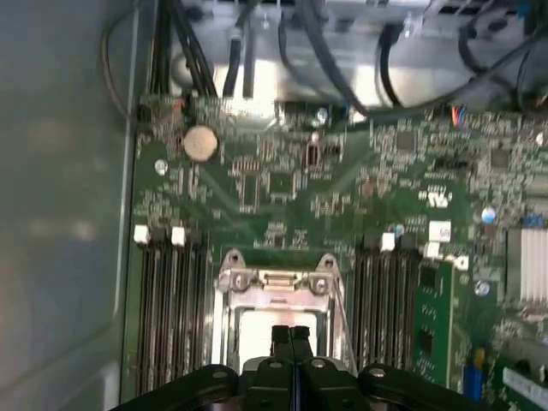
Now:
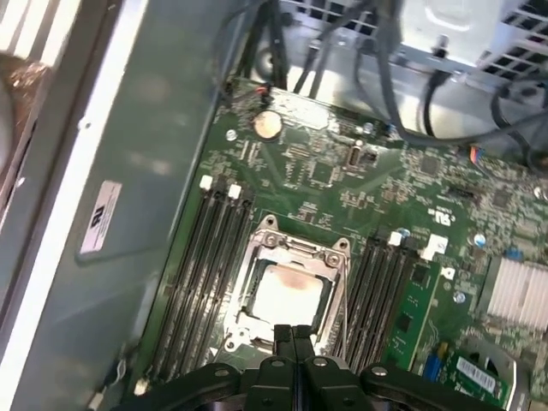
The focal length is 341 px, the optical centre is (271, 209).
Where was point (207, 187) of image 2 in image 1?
[144, 240]
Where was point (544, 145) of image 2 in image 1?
[533, 82]
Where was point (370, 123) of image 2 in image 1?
[323, 109]
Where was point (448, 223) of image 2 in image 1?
[445, 204]
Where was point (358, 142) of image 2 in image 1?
[313, 136]
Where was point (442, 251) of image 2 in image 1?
[447, 239]
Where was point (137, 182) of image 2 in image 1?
[14, 278]
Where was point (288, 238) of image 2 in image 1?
[261, 273]
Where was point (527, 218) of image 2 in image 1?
[536, 173]
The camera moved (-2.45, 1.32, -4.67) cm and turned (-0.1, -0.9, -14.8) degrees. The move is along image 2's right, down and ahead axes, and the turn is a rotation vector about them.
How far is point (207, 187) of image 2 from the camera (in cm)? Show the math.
In image 1: (144, 240)
Lens distortion: small
Corrected for the turn = (144, 240) rotated by (0.1, 0.9, 14.8) degrees = (146, 207)
Shift in x = 146 - 207 = -61 px
Pixels from centre = 146 - 271 = -125 px
Depth = (focal length * move right - pixels from centre * move ahead) / shift = (341 * (-2.45) - (-125) * (-4.67)) / (-61) = (-835.45 - 583.75) / (-61) = -1419.2 / (-61) = 23.3 cm
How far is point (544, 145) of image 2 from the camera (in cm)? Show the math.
In image 1: (533, 82)
Lens distortion: small
Corrected for the turn = (533, 82) rotated by (0.1, 0.9, 14.8) degrees = (566, 152)
Shift in x = 566 - 544 = 22 px
Pixels from centre = 566 - 271 = 295 px
Depth = (focal length * move right - pixels from centre * move ahead) / shift = (341 * (-2.45) - 295 * (-4.67)) / 22 = (-835.45 - (-1377.65)) / 22 = 542.2 / 22 = 24.6 cm
